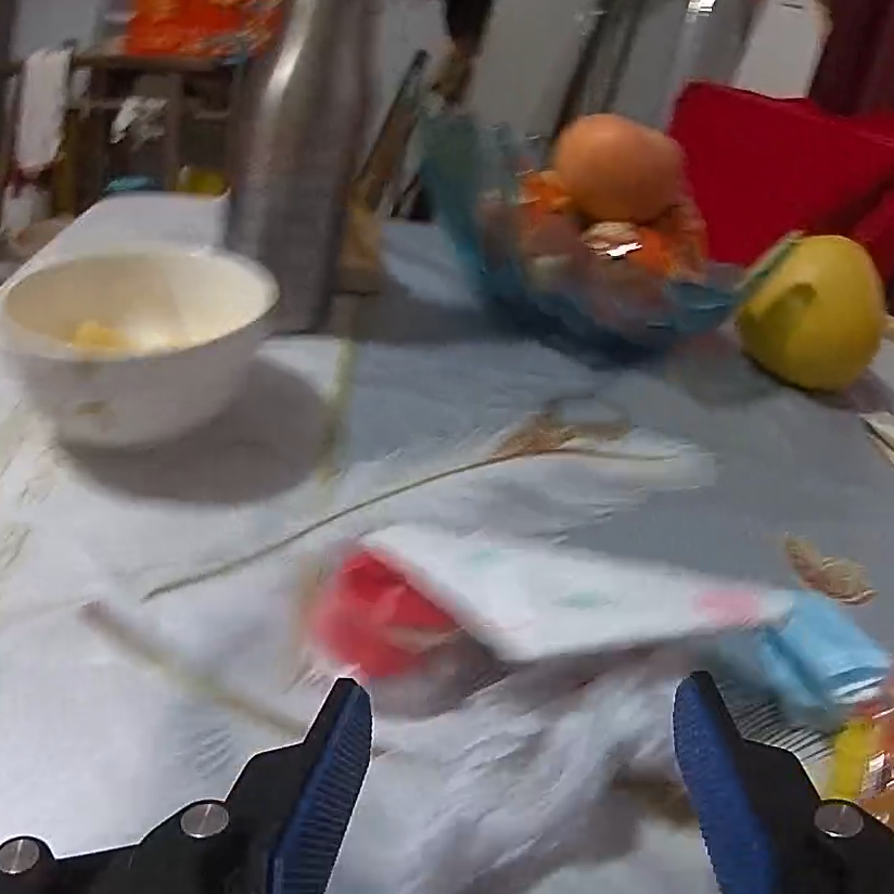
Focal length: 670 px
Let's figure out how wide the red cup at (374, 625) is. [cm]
Approximately 3.7 centimeters.
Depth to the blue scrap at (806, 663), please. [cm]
Roughly 21.7 centimeters from the viewpoint.
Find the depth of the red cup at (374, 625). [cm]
Somewhere near 17.3 centimeters.
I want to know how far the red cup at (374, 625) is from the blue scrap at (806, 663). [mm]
Roughly 146 millimeters.
